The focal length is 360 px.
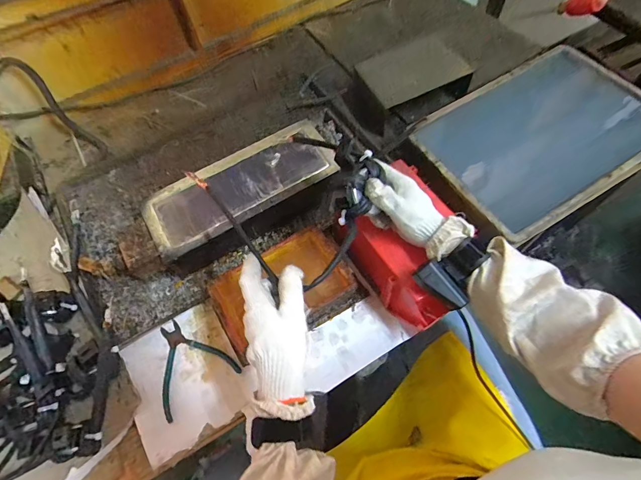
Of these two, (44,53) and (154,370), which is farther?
(44,53)

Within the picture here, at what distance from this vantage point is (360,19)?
1005mm

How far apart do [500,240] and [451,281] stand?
0.08 meters

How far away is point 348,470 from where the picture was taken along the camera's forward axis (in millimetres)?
579

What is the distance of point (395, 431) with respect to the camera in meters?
0.59

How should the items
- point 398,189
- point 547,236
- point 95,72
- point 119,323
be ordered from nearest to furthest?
point 398,189, point 119,323, point 95,72, point 547,236

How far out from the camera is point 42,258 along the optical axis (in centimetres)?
67.7

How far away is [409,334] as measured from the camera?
56.6 cm

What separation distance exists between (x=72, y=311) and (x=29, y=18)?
0.60 metres

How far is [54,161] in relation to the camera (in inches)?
32.49

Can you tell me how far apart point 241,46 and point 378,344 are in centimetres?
84.7

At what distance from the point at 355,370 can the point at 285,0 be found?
37.13 inches

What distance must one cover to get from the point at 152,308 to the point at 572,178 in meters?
1.39

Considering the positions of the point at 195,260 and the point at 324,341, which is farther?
the point at 195,260

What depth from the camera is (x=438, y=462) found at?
0.50 meters

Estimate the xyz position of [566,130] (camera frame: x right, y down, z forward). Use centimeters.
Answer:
(76.3, -34.0, 110.5)

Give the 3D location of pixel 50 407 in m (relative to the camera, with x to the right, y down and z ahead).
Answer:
(-0.394, 0.244, 0.520)

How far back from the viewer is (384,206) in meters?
0.46

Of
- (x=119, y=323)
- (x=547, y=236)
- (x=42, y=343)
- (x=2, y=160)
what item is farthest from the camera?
(x=547, y=236)

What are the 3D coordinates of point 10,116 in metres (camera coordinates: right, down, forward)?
(-0.704, -0.281, 0.810)

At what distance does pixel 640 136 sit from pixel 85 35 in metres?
1.30

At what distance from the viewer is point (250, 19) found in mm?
935

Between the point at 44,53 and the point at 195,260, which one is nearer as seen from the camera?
the point at 195,260
